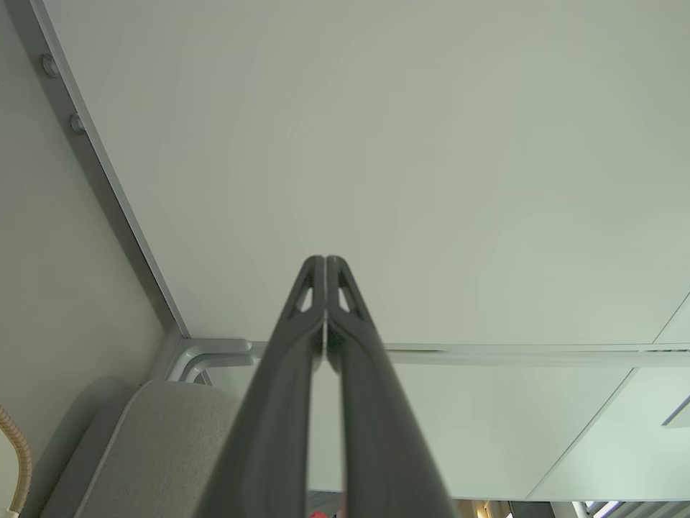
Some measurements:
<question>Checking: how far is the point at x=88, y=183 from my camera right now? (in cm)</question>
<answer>61.7cm.</answer>
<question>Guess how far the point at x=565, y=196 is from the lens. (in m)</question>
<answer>Roughly 0.576m.</answer>
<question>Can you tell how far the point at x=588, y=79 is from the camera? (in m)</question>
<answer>Maybe 0.466m.</answer>
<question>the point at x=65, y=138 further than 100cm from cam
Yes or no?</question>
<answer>no</answer>
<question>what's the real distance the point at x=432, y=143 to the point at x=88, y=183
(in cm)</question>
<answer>Looks like 62.5cm.</answer>
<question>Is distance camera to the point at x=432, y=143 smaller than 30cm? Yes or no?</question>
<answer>no</answer>
